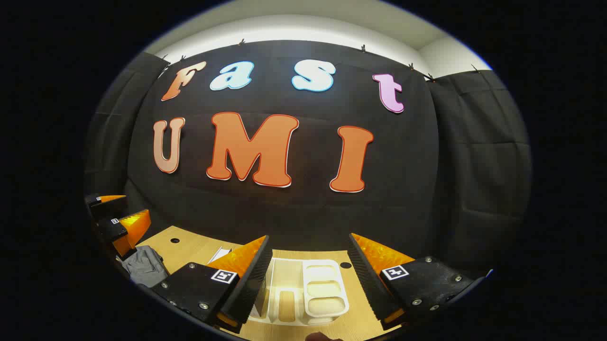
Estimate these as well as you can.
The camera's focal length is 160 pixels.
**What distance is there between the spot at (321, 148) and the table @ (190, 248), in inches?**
32.7

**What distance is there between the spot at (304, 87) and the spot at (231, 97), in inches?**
13.1

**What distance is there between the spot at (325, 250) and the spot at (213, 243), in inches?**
23.4

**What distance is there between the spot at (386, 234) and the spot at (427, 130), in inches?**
29.4

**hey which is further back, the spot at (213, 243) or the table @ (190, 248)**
spot at (213, 243)

